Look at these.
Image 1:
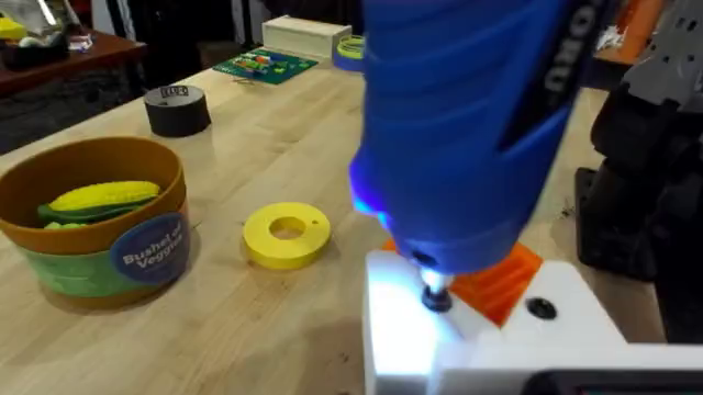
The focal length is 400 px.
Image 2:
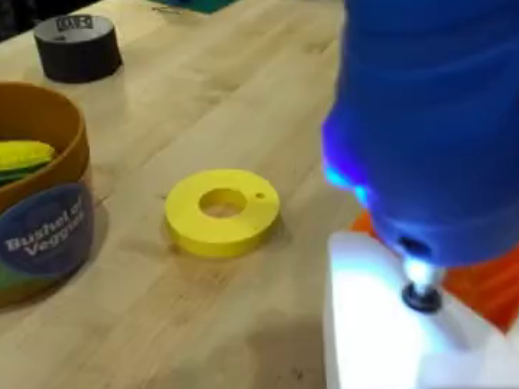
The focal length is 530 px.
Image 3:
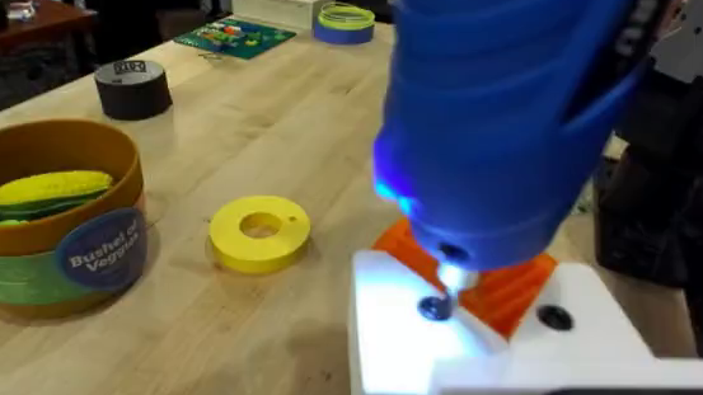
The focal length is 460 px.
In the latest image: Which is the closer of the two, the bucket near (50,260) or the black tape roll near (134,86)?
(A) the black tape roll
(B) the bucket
(B) the bucket
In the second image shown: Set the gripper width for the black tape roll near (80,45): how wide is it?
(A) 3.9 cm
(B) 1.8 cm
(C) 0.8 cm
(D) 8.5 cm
(D) 8.5 cm
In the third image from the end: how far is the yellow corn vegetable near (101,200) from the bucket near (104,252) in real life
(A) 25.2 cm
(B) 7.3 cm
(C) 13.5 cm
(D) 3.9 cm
(B) 7.3 cm
